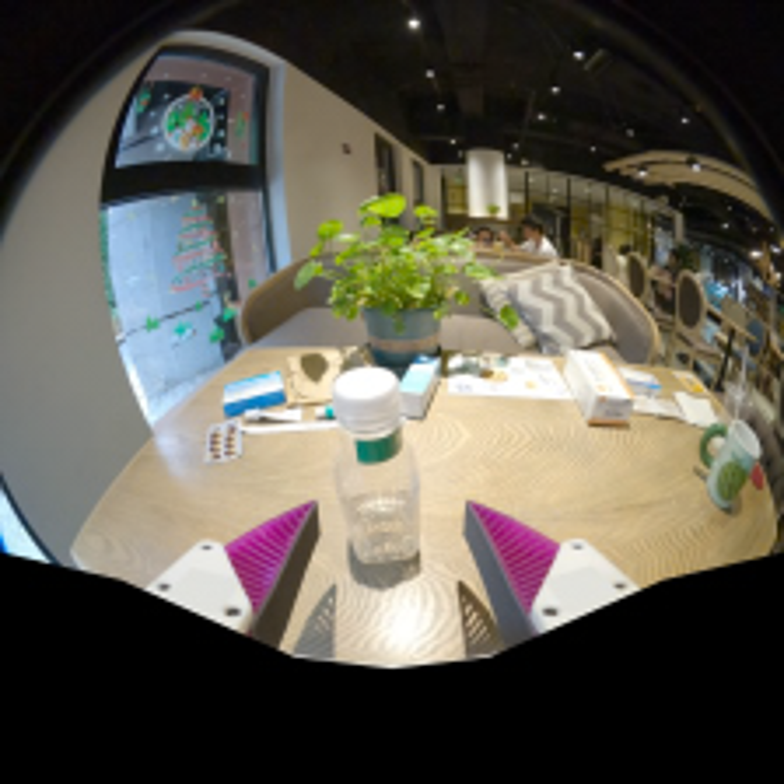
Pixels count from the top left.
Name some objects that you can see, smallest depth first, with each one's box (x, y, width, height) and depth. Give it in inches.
clear plastic bottle: [332, 368, 88, 196]; 7.3 in
pill blister pack: [203, 420, 39, 42]; 15.0 in
white tissue box: [564, 350, 70, 74]; 15.1 in
blue and white box: [399, 357, 42, 63]; 16.4 in
green potted plant: [294, 192, 203, 176]; 16.9 in
blue and white box: [224, 371, 63, 45]; 17.2 in
zigzag patterned pillow: [508, 266, 108, 88]; 42.7 in
zigzag patterned pillow: [480, 262, 80, 88]; 49.6 in
beige sofa: [242, 252, 416, 112]; 53.0 in
white pendant lamp: [466, 147, 42, 73]; 150.7 in

